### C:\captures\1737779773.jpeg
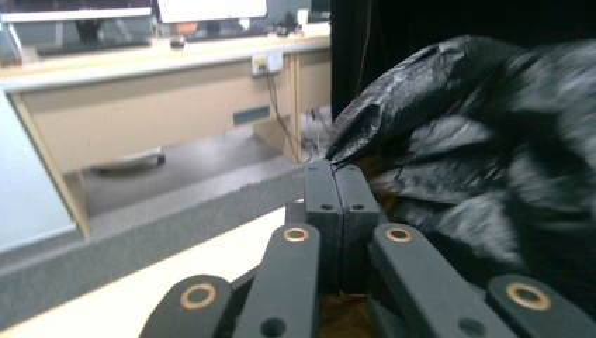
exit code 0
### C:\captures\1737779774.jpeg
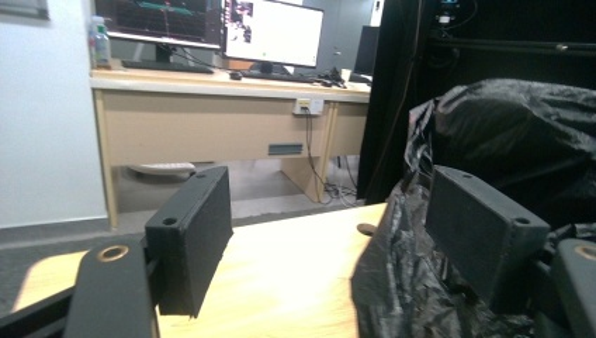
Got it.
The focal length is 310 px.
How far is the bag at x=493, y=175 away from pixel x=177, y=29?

roughly 1.83 m

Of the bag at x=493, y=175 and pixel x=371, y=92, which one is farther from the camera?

pixel x=371, y=92

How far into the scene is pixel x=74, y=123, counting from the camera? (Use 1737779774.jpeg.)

roughly 1.24 m

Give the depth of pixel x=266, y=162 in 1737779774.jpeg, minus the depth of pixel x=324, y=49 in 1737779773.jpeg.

0.84 m

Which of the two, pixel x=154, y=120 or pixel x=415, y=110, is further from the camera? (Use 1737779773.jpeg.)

pixel x=154, y=120

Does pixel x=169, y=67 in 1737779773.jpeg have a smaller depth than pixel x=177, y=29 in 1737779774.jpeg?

yes

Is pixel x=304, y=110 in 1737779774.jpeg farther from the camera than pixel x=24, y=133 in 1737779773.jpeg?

yes

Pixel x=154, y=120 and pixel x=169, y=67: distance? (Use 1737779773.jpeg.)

roughly 0.24 m

